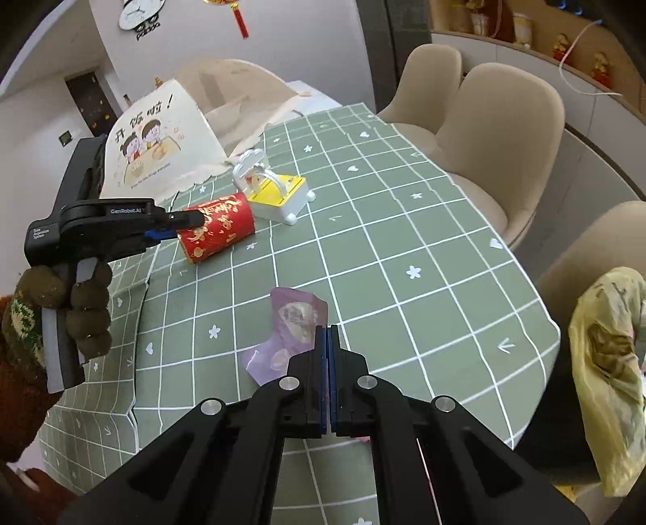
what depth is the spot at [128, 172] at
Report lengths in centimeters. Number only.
39.9
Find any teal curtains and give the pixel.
No teal curtains in this image.
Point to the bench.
Not visible.
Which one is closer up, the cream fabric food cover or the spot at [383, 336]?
spot at [383, 336]
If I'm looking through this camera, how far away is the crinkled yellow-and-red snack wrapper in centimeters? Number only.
Crinkled yellow-and-red snack wrapper not found.
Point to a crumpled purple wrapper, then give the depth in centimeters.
[289, 331], 16.5 cm
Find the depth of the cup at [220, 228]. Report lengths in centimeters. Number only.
24.8
